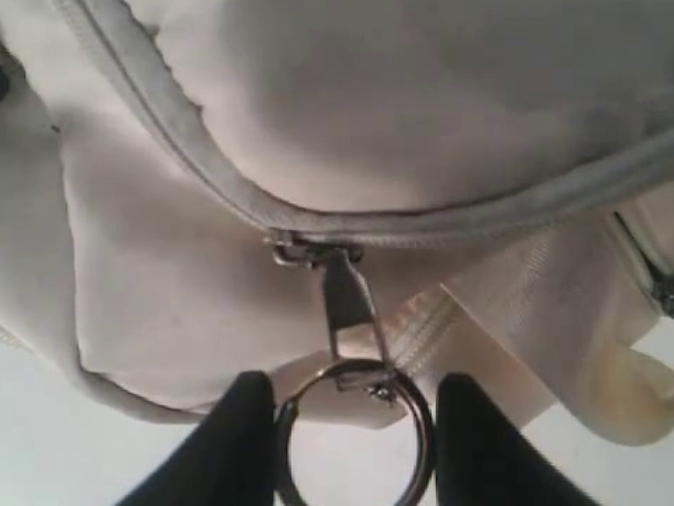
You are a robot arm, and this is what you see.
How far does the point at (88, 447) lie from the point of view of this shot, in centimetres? 37.5
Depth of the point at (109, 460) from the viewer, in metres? 0.372
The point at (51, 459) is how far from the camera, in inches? 15.1
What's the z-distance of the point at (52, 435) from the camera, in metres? 0.381
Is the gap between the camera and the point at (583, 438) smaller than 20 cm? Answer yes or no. No.
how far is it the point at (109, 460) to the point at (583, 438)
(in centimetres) 24.0
